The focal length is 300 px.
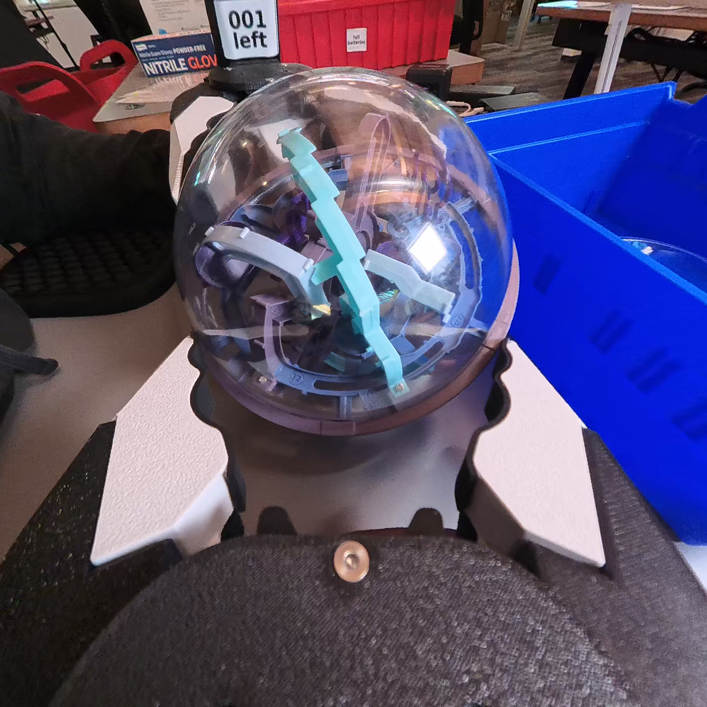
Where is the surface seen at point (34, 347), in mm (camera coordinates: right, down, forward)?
(-266, -5, 248)

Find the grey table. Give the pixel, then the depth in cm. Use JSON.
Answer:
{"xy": [88, 367], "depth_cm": 23.2}

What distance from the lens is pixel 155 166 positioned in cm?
28.3

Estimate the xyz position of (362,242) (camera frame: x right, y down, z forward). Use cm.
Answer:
(0.3, -3.7, 10.0)

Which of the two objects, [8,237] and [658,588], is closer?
[658,588]

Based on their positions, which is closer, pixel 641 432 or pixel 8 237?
pixel 641 432

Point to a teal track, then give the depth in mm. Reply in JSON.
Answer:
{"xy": [336, 260], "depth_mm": 91}

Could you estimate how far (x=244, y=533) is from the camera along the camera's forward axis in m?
0.156

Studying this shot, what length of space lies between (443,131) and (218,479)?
13.2cm

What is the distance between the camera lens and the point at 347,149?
10.2 cm

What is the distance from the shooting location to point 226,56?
0.683ft

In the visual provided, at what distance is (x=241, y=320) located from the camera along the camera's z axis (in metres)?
0.111

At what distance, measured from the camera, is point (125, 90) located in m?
0.637

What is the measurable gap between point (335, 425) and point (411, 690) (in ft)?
0.282

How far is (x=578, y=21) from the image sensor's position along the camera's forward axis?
139.8 centimetres

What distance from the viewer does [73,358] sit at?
238mm

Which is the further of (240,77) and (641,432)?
(240,77)

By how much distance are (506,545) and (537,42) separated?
6.775 meters

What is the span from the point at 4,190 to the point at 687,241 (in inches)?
24.09
